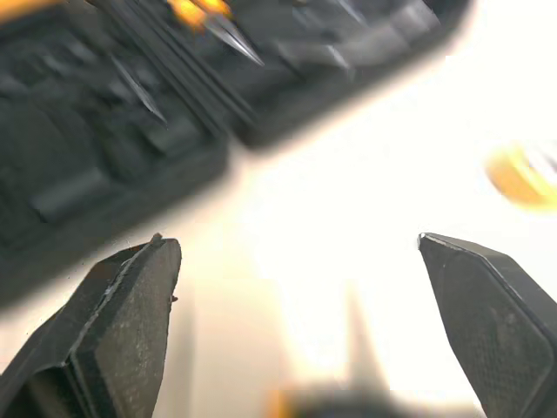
- What's the length of the vector from the point at (x=33, y=97) to the point at (x=157, y=292), in m?
- 0.194 meters.
- Which is closer to where the photo was taken from, the point at (x=58, y=175) or the point at (x=157, y=292)?
- The point at (x=157, y=292).
- Depth of the point at (x=349, y=50) from the viewer, in m?
- 0.196 meters.
- Check whether the point at (x=475, y=333) lies at a greater depth than the point at (x=189, y=86).
- Nope.
- Not the pixel distance, the real one: how far is the point at (x=58, y=175) from the point at (x=505, y=360), in m?
- 0.188 meters.
